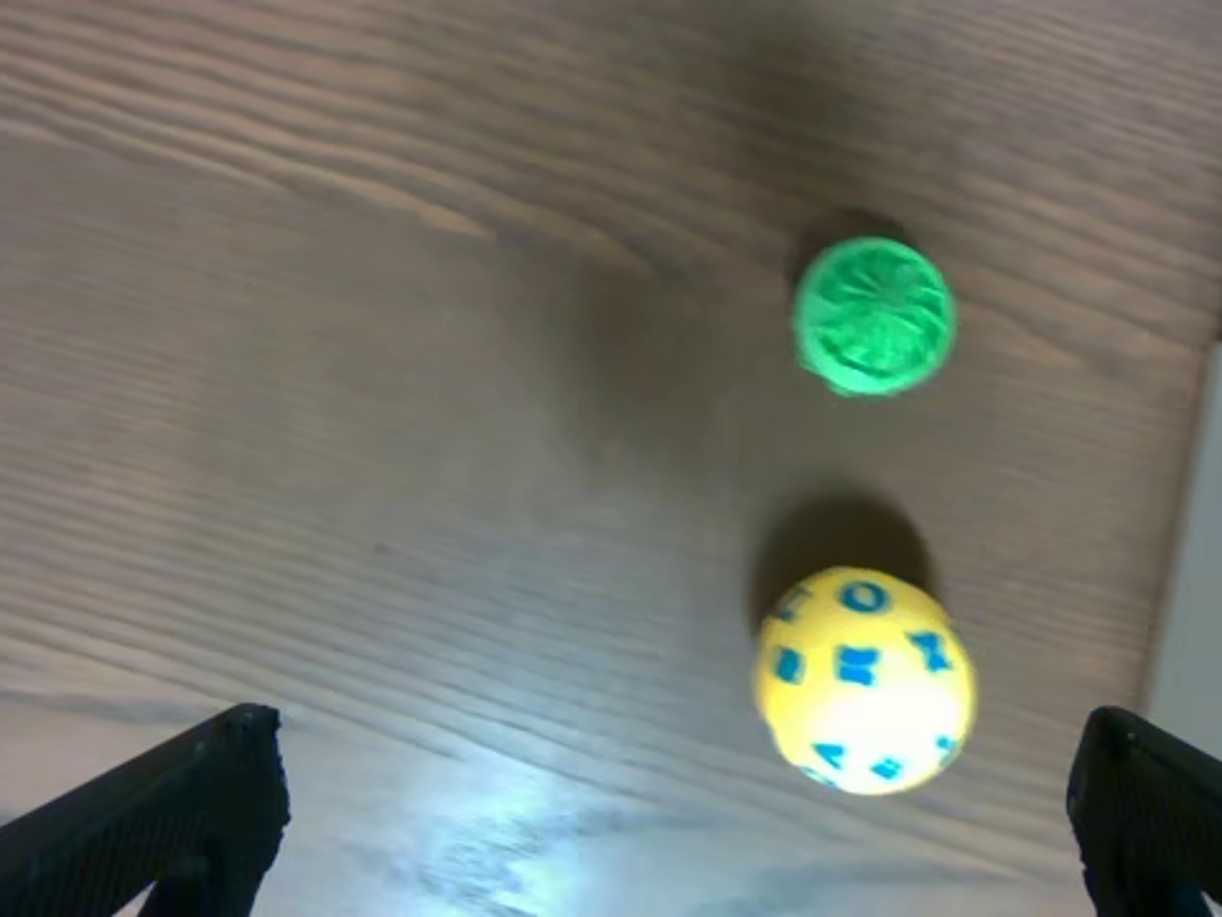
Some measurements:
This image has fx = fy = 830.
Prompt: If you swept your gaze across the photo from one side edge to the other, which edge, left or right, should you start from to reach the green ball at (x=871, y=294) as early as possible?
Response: Right.

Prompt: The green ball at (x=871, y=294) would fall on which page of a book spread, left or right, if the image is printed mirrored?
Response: Left.

